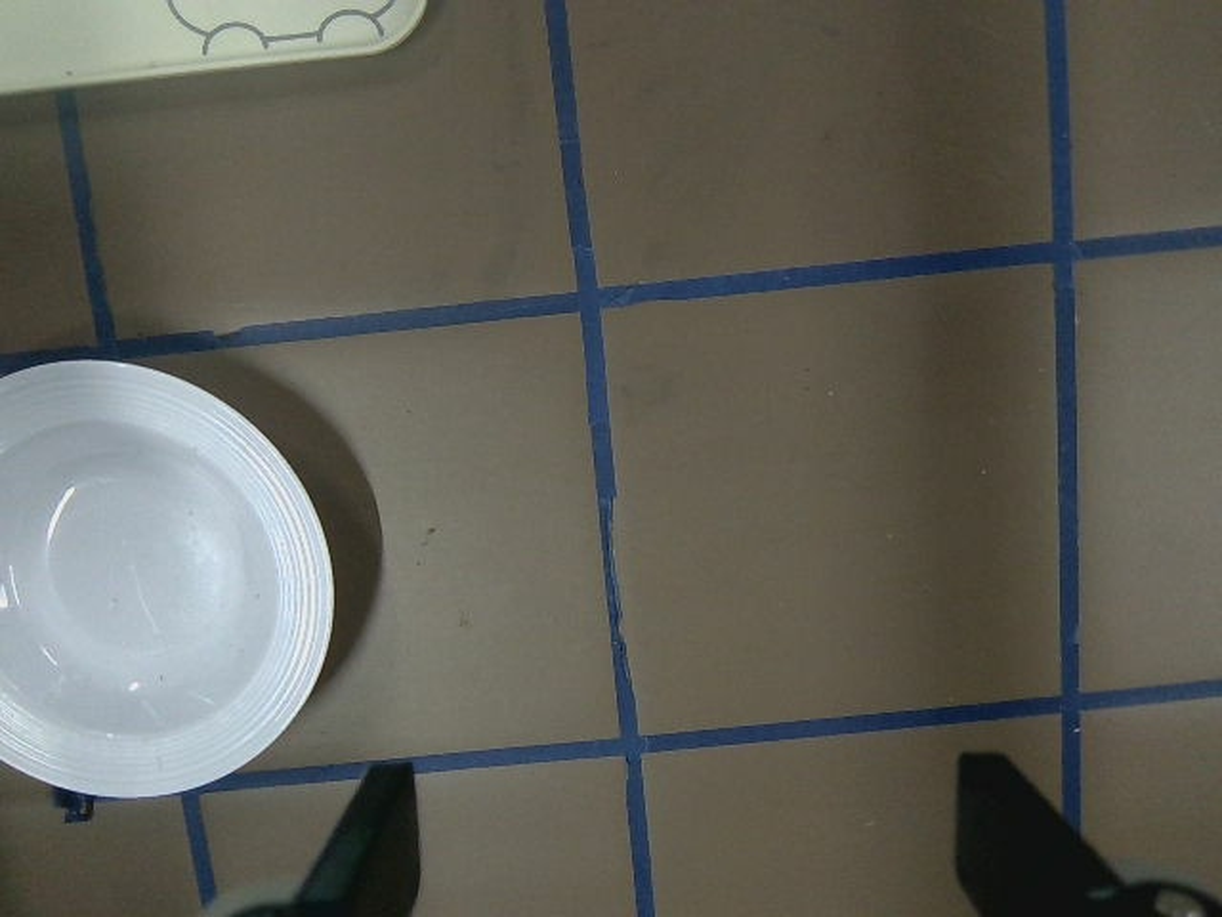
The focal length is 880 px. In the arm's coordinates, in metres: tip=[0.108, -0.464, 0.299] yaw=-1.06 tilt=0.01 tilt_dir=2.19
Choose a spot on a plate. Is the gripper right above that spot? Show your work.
Plate: at (167, 593)
Spot straight below the gripper: (648, 514)
Gap right in the picture ~ -0.254 m
Gap up in the picture ~ -0.035 m
Picture right, in the arm's axes = (cos(yaw), sin(yaw)) = (cos(-1.06), sin(-1.06)) = (0.489, -0.872)
Picture up, in the arm's axes = (-sin(yaw), cos(yaw)) = (0.872, 0.489)
Move = gap right * picture right + gap up * picture up = -0.254 * (0.489, -0.872) + (-0.035) * (0.872, 0.489) = (-0.155, 0.204) m
Target = tip + move = (0.108, -0.464) + (-0.155, 0.204) = (-0.047, -0.260) m
Length of the move = sqrt((-0.155)**2 + 0.204**2) = 0.256 m
Lined up (within 0.02 m)? 0.256 >= 0.02, so no
